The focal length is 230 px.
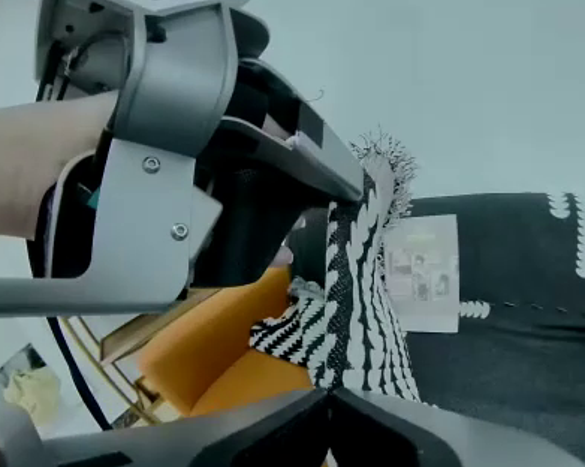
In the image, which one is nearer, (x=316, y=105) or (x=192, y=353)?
(x=192, y=353)

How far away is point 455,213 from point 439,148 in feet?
0.556

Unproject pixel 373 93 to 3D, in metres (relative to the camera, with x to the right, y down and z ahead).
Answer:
(0.200, -0.384, 0.552)

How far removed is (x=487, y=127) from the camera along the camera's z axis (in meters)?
0.396

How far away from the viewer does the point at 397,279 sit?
49.2cm

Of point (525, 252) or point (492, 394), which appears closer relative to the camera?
point (492, 394)

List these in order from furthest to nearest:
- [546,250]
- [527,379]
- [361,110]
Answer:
[361,110] > [546,250] > [527,379]

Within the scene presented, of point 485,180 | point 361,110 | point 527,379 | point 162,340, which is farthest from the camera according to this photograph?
point 361,110

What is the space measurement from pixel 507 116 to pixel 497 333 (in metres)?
0.501

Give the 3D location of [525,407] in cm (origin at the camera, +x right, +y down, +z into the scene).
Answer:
(35.8, 26.2, 16.9)

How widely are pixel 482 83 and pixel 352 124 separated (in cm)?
35.4

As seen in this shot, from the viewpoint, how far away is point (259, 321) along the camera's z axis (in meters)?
0.669

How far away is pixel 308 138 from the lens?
0.384 feet

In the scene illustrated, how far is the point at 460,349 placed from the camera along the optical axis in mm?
347

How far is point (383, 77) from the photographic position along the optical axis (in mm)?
518

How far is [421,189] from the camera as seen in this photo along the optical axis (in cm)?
54.7

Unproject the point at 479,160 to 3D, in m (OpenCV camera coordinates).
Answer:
(0.433, -0.195, 0.429)

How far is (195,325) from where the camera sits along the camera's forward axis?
1.795ft

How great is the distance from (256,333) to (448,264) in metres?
0.557

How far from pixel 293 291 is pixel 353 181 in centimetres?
67.1

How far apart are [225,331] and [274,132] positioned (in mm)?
592

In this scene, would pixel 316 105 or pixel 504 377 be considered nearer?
pixel 504 377

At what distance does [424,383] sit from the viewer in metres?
0.308
